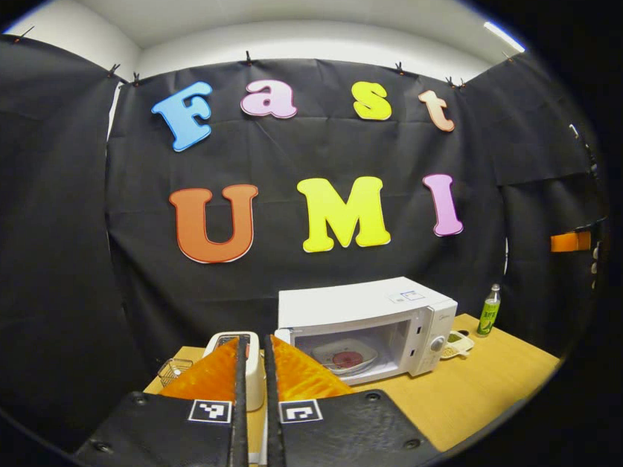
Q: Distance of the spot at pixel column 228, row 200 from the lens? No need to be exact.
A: approx. 76 centimeters
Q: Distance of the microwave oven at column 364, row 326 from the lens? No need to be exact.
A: approx. 43 centimeters
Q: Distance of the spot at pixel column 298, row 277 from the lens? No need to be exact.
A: approx. 80 centimeters
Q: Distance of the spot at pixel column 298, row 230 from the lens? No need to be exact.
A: approx. 82 centimeters
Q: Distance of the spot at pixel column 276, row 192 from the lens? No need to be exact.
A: approx. 81 centimeters
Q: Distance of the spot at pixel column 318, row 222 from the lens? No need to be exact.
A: approx. 83 centimeters
